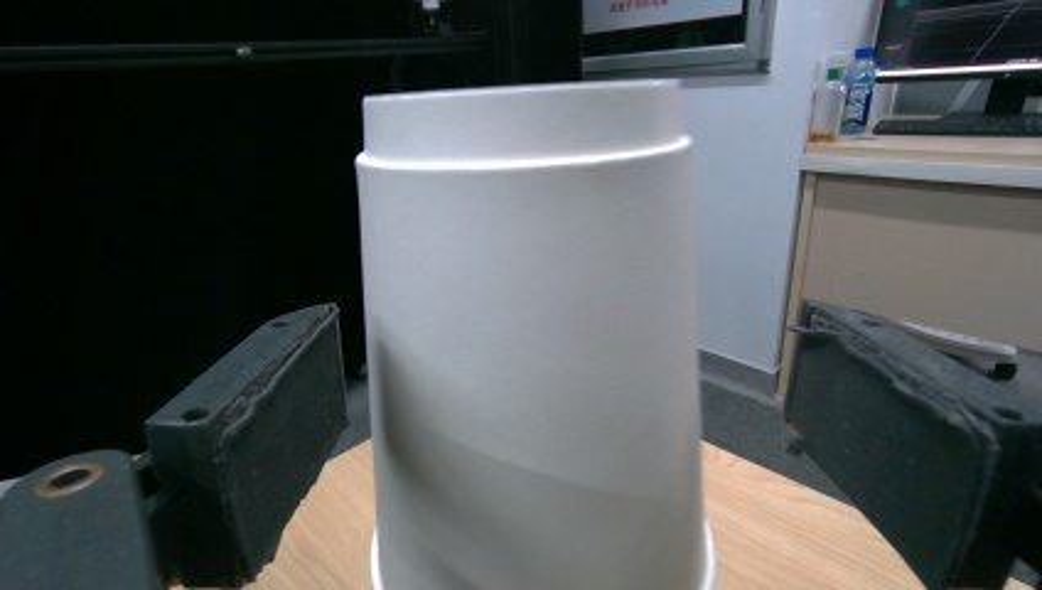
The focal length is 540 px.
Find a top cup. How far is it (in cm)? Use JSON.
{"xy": [534, 357], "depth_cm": 8.5}
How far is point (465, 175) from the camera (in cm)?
7.9
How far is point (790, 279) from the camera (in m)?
1.471
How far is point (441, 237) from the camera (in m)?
0.083
